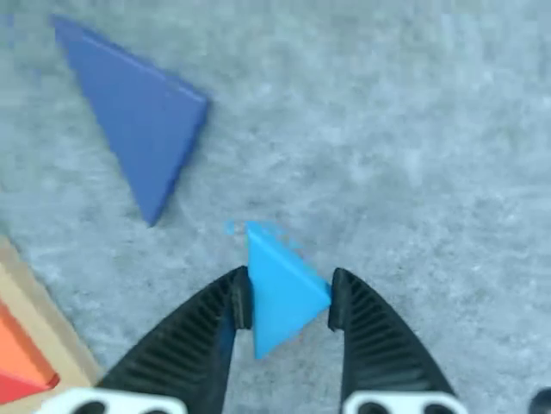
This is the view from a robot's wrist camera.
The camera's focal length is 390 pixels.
the spot at column 501, row 376 rearward offset from the spot at column 276, row 111 ... 0.03 metres
the spot at column 276, row 111 to the spot at column 498, row 103 dist ... 0.07 metres
lens-to-spot at column 251, row 227 distance ... 0.13 metres
the spot at column 493, row 131 z-depth ... 0.12 metres
range the spot at column 362, row 25 to the spot at column 493, row 131 ... 0.05 metres
range to the spot at column 498, row 103 ... 0.12 metres
